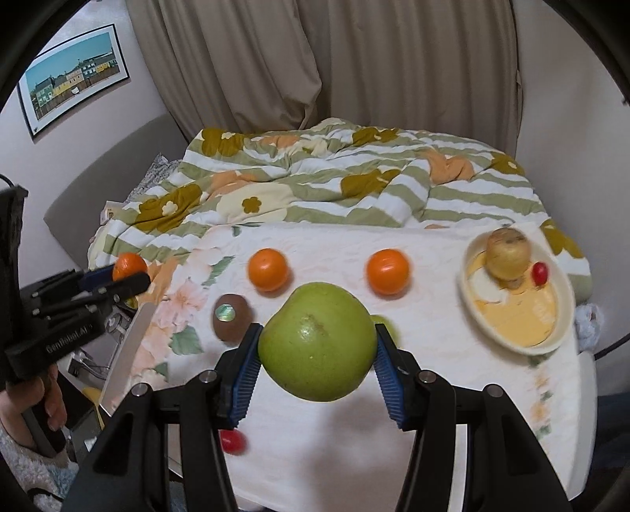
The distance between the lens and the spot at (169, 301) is 35.1 centimeters.
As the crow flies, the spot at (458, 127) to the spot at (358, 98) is 59.8 centimeters.
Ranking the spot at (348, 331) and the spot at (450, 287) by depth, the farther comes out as the spot at (450, 287).
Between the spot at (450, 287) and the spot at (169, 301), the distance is 42.9 centimeters.
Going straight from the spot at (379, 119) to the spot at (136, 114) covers 150.8 centimeters.
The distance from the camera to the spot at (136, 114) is 95.7 centimeters.
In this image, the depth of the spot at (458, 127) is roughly 103.3 centimeters.
